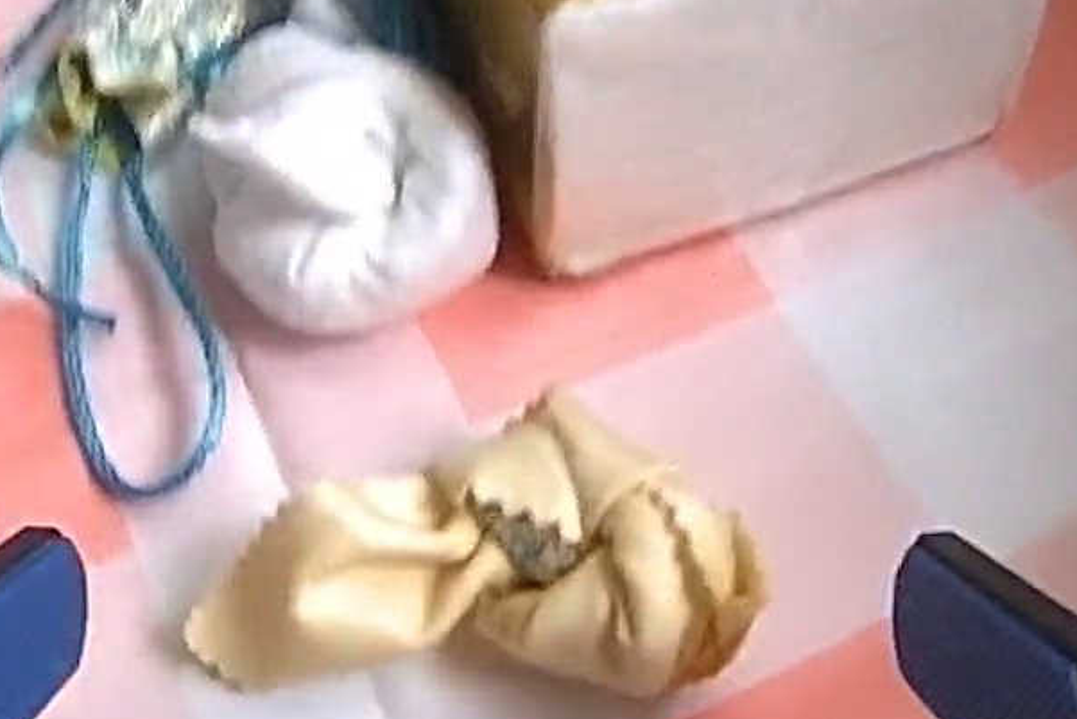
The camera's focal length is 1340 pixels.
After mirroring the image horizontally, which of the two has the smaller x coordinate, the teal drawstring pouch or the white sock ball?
the white sock ball
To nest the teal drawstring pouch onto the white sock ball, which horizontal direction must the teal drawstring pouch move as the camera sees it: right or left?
right
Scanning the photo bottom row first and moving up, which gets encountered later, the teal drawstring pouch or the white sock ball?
the teal drawstring pouch
